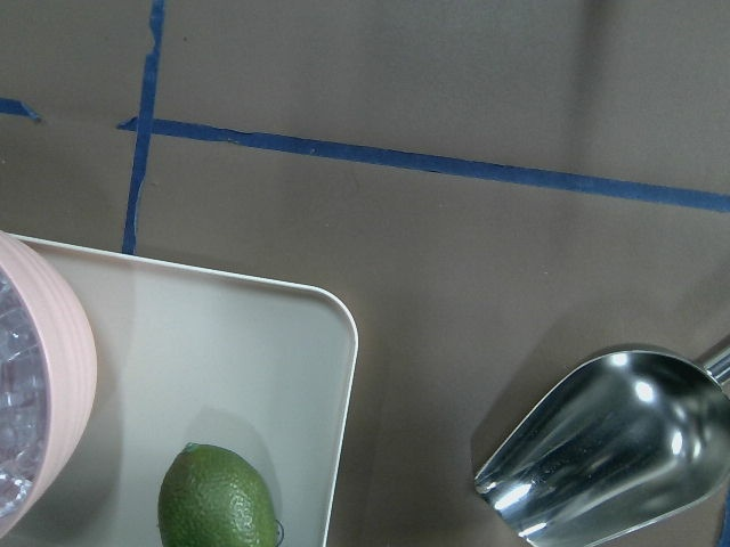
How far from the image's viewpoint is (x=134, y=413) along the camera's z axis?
1.185 feet

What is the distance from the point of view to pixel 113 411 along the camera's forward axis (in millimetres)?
363

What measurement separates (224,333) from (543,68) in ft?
0.855

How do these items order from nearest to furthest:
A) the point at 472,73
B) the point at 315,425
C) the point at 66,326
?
the point at 66,326 → the point at 472,73 → the point at 315,425

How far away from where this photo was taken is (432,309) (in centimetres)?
33.4

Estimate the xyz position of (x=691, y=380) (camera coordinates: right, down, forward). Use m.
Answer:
(0.171, 0.057, 0.277)

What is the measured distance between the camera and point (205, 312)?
35.0 cm

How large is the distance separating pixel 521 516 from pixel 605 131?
240mm

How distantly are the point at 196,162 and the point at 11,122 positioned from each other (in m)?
0.136

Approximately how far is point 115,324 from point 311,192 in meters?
0.162

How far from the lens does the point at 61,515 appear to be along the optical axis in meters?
0.373

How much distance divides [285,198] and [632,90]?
0.220m

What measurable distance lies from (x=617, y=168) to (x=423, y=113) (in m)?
0.121

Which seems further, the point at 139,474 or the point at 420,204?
the point at 139,474

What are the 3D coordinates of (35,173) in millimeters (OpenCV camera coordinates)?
(-227, -67, 361)

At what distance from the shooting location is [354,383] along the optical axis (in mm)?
344

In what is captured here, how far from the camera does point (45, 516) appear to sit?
0.375 m

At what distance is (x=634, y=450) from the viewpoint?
0.295 m

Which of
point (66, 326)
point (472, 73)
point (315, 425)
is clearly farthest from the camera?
point (315, 425)

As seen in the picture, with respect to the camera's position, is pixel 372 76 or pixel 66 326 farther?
pixel 372 76

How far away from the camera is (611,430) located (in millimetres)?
297

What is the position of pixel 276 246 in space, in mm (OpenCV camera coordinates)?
(-59, -16, 344)

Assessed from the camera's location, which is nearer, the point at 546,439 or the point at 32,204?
the point at 546,439
